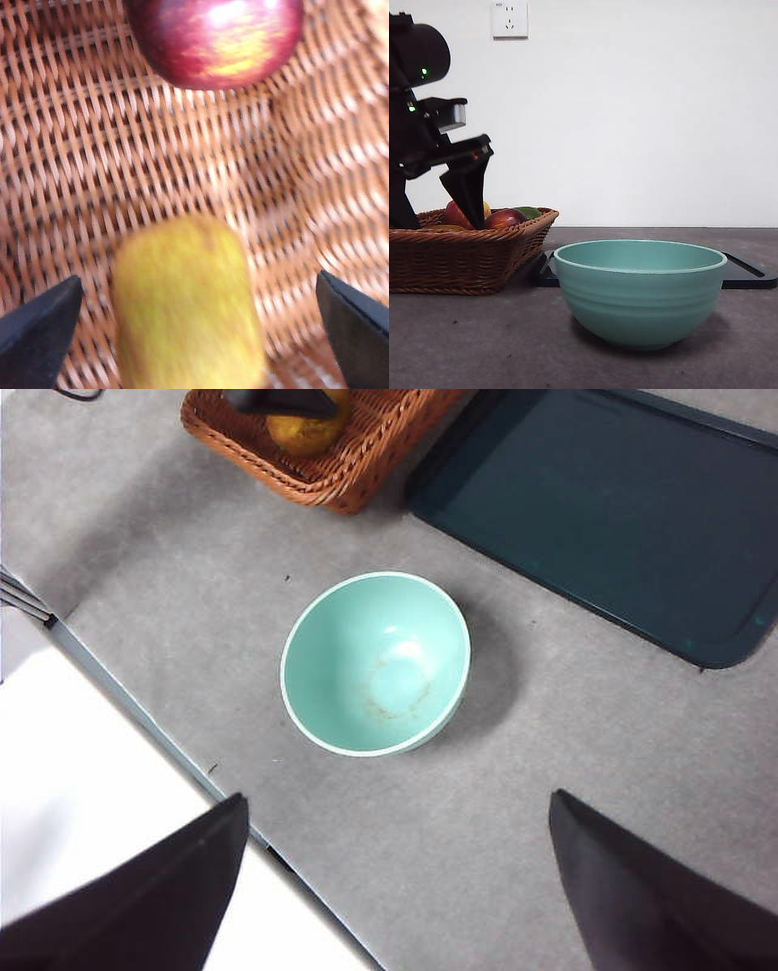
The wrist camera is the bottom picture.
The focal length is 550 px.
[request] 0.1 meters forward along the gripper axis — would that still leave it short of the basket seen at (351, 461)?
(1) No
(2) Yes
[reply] (2)
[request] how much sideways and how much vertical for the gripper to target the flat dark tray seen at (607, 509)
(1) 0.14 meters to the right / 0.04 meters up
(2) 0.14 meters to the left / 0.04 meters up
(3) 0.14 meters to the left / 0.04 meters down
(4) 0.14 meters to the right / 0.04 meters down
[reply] (1)
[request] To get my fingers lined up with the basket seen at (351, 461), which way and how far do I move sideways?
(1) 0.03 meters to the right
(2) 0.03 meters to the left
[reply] (2)
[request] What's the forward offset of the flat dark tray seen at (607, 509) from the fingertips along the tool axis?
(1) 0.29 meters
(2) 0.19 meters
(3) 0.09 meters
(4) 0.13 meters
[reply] (1)
